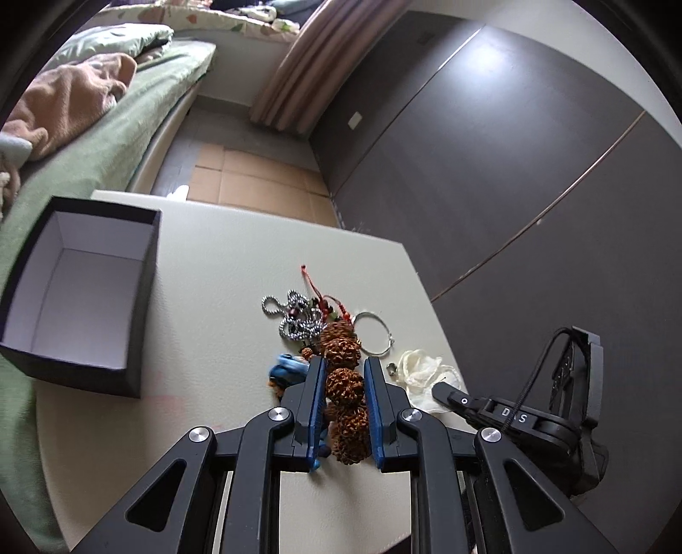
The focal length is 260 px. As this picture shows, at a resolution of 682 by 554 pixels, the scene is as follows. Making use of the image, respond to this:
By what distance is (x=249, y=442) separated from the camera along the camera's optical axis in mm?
64

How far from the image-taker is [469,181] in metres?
0.671

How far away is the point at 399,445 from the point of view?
0.070 metres

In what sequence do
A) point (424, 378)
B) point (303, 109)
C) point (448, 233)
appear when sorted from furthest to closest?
point (303, 109) → point (448, 233) → point (424, 378)

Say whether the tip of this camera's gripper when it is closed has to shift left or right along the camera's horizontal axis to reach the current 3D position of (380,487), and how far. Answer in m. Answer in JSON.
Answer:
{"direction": "right", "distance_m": 0.033}

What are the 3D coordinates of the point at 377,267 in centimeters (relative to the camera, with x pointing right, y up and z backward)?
(4.7, 3.8, -34.9)

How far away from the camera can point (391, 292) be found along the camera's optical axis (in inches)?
13.16

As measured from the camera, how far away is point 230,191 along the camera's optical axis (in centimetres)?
92.2

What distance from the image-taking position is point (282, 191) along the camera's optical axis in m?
1.100

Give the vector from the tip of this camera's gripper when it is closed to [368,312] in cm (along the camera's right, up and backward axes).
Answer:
(2.8, 1.7, -16.1)

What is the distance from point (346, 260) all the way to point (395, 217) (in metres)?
0.669

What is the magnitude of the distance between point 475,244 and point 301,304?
0.604 meters

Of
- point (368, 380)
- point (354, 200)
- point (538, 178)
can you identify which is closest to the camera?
point (368, 380)

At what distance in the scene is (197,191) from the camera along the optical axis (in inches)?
32.63

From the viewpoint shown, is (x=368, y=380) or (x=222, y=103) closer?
(x=368, y=380)

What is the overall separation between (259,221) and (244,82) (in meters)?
1.533

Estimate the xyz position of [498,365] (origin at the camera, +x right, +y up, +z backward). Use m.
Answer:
(0.403, -0.178, -0.581)

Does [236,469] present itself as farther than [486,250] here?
No

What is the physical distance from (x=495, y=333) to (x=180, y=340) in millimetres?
676

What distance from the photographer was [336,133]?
1291 mm

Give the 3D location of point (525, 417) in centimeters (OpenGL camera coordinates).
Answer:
(12.5, -8.3, -13.4)

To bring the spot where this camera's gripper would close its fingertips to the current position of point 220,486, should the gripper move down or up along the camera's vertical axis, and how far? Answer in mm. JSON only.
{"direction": "down", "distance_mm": 23}

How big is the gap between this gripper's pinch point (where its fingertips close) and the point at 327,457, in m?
0.101

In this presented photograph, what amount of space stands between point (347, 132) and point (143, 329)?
139.3cm

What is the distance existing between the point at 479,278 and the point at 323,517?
0.669 m

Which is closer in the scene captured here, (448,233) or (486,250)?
(486,250)

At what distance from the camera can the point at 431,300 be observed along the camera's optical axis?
2.548 ft
